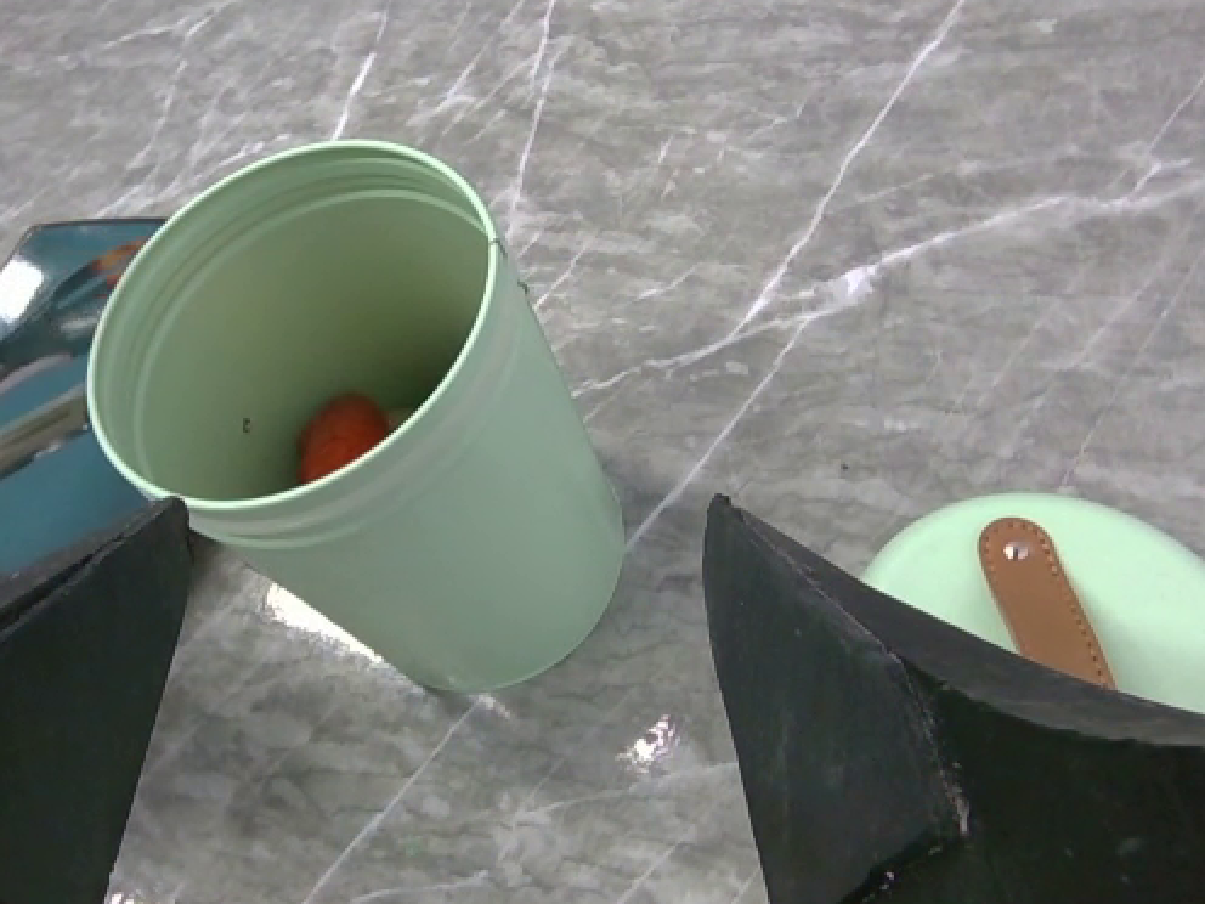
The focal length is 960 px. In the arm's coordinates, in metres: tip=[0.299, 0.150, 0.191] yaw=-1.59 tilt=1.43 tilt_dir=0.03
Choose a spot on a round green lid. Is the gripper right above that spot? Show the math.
Round green lid: at (1162, 606)
Spot straight below the gripper: (655, 757)
Offset right in the picture ~ 0.143 m
Offset up in the picture ~ 0.026 m
Picture right, in the arm's axes = (cos(yaw), sin(yaw)) = (cos(-1.59), sin(-1.59)) = (-0.019, -1.000)
Picture up, in the arm's axes = (-sin(yaw), cos(yaw)) = (1.000, -0.019)
Move = offset right * picture right + offset up * picture up = 0.143 * (-0.019, -1.000) + 0.026 * (1.000, -0.019) = (0.023, -0.143) m
Target = tip + move = (0.299, 0.150) + (0.023, -0.143) = (0.322, 0.007) m
Length of the move = sqrt(0.023**2 + (-0.143)**2) = 0.145 m
Lined up (within 0.02 m)? 0.145 >= 0.02, so no
